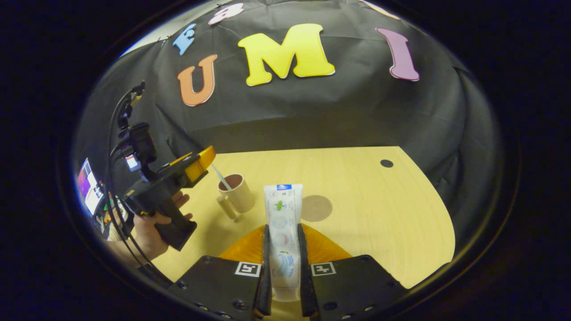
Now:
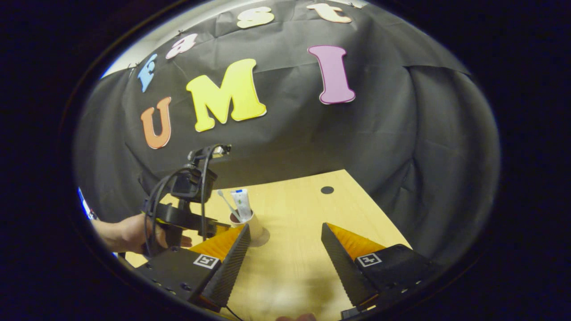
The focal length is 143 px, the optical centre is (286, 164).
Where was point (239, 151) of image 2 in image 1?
[298, 109]
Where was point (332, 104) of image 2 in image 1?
[400, 79]
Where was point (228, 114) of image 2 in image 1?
[290, 69]
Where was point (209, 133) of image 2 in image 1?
[263, 88]
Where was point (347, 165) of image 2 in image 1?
[403, 143]
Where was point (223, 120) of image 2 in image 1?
[282, 75]
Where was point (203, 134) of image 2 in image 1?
[255, 89]
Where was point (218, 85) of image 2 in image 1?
[279, 42]
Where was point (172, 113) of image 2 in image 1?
[218, 68]
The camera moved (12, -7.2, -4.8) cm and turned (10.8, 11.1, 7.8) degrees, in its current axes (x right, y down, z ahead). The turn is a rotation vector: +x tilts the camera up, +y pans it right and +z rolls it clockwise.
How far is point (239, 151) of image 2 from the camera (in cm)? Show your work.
In image 1: (298, 109)
Lens distortion: too large to triangulate
Estimated depth ≈ 59.7 cm
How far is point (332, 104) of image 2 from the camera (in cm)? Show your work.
In image 1: (400, 79)
Lens distortion: too large to triangulate
Estimated depth ≈ 49.5 cm
